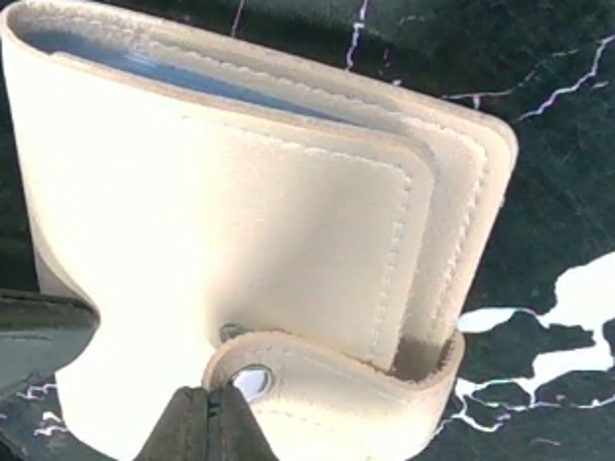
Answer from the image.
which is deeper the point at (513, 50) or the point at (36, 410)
The point at (36, 410).
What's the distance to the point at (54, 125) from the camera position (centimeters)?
About 13.6 cm.
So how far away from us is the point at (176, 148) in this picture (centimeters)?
About 13.3 cm.
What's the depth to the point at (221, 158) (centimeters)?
About 13.2 cm.
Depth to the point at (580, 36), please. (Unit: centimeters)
About 11.5 cm.
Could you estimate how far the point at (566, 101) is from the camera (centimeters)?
About 12.1 cm.
